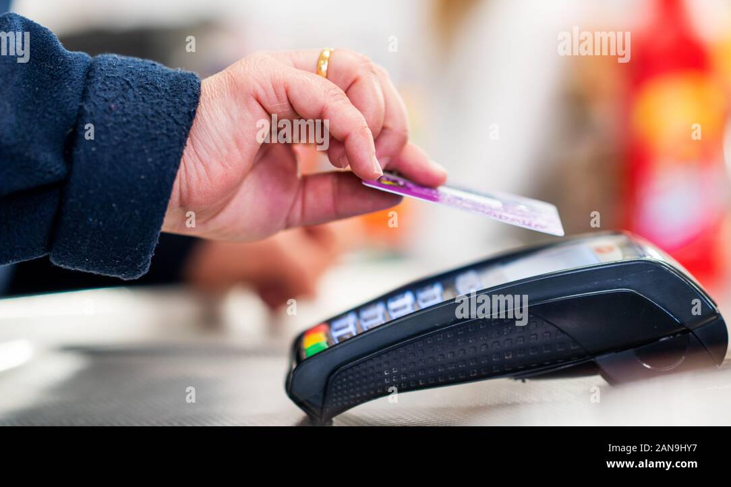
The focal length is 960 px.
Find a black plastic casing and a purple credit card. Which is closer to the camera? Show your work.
Black plastic casing: pixel (553, 334), depth ≈ 36.3 cm
Purple credit card: pixel (479, 203), depth ≈ 41.6 cm
Depths: 36.3 < 41.6
Closer: black plastic casing
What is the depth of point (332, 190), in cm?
46.1
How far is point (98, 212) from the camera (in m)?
0.36
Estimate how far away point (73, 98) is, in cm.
36.2
